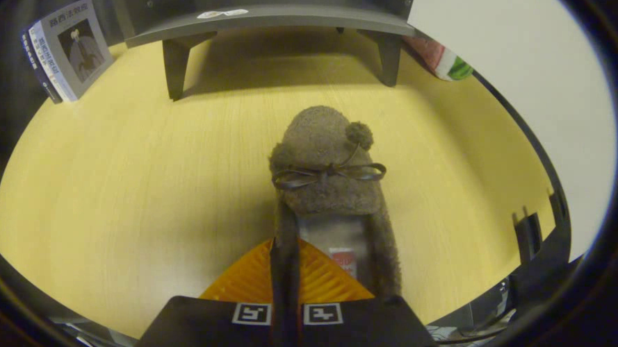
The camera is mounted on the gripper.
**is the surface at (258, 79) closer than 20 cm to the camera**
no

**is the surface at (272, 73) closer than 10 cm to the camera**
no

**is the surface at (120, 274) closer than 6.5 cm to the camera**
no

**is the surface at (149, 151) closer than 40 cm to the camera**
yes

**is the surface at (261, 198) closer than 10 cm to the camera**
no

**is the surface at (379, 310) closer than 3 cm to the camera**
no

